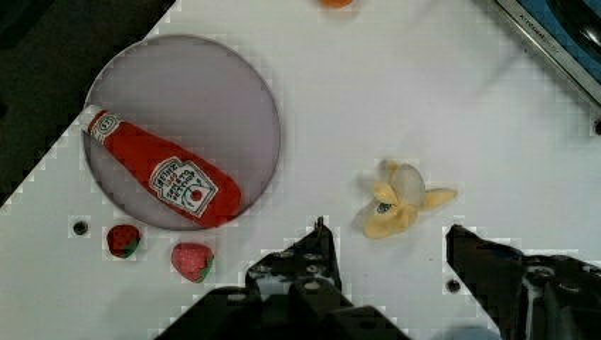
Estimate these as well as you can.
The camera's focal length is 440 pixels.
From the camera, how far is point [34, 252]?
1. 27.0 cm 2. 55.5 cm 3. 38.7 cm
2. 55.5 cm
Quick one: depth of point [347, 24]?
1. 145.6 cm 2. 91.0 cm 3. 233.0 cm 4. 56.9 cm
4. 56.9 cm
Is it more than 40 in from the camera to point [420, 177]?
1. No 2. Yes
1. No
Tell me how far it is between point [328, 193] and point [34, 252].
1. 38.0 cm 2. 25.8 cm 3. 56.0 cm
1. 38.0 cm
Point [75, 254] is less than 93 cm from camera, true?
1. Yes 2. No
1. Yes
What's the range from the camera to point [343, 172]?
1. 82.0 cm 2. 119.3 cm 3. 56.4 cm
3. 56.4 cm
